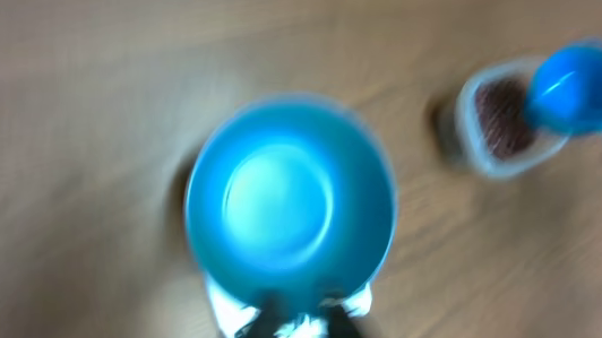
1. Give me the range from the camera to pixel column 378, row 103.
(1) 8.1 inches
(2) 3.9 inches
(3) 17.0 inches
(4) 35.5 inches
3
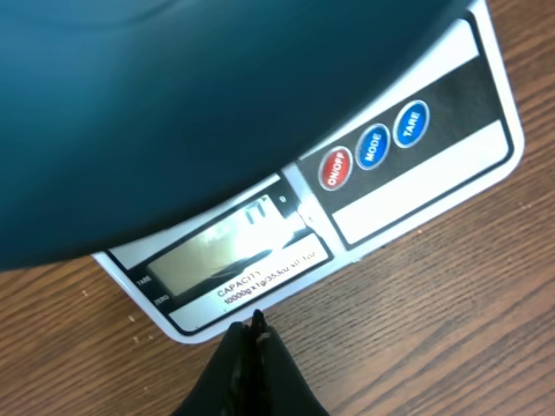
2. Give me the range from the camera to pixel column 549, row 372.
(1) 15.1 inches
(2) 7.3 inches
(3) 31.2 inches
2
